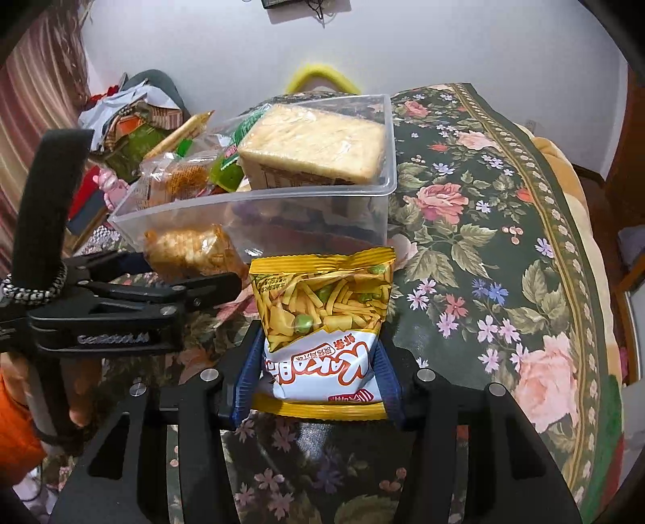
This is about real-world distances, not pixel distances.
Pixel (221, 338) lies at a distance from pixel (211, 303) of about 0.027 m.
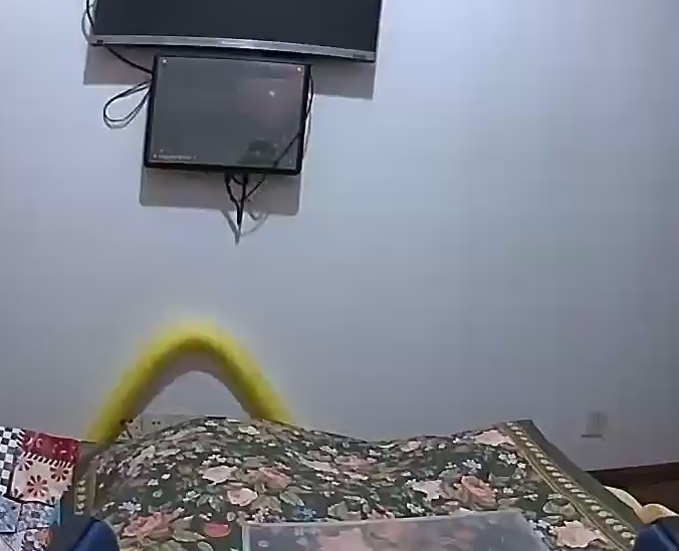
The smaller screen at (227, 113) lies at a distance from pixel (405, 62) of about 0.497 m.
